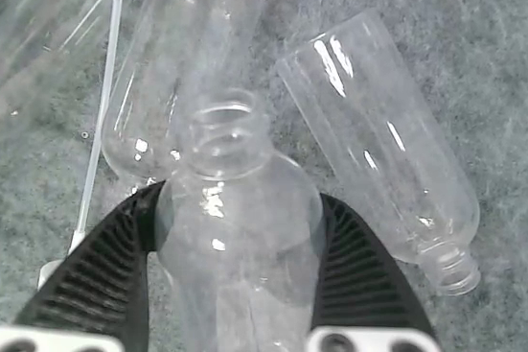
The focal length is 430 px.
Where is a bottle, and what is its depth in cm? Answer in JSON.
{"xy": [240, 227], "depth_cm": 12.1}
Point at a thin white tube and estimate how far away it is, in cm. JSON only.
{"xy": [116, 7], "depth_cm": 18.6}
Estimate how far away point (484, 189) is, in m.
0.190
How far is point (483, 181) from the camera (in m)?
0.190
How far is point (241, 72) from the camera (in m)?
0.187
